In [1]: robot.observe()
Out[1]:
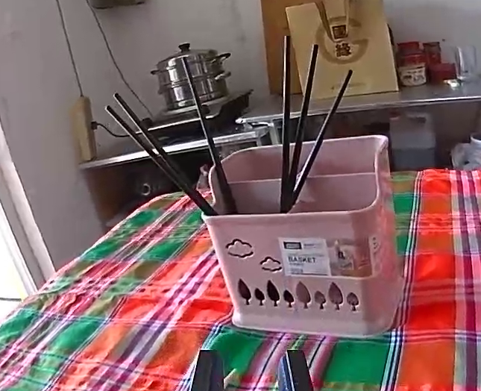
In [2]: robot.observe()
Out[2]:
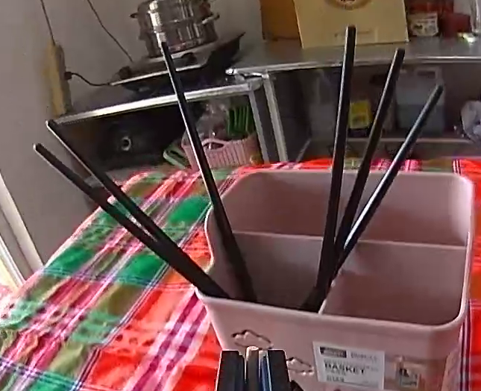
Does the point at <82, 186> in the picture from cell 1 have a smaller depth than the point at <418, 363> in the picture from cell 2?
no

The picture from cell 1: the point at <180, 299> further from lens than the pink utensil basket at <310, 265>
yes

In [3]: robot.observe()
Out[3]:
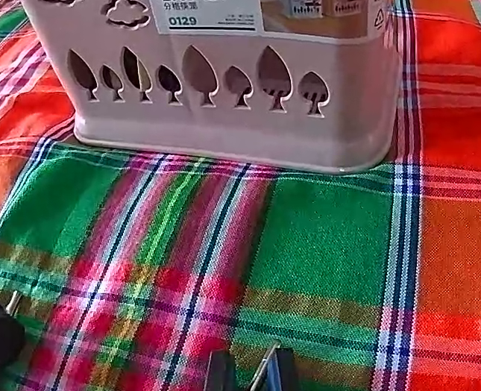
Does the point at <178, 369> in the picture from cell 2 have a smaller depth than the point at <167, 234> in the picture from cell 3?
no

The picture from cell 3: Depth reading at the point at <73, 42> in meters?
approx. 0.17 meters

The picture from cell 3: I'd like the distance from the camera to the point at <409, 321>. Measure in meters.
approx. 0.13 meters

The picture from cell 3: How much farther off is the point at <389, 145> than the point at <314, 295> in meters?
approx. 0.04 meters

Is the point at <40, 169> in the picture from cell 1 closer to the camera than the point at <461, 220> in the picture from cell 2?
no

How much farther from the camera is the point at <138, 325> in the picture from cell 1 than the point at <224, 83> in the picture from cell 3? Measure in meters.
0.28 meters

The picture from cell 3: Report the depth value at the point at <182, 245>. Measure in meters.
approx. 0.16 meters

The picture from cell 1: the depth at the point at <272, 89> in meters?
approx. 1.76 meters

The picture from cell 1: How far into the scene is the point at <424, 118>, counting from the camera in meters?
approx. 1.49 meters

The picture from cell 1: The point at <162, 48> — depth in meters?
approx. 1.89 meters

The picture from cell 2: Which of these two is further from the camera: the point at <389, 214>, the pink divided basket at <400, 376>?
the point at <389, 214>

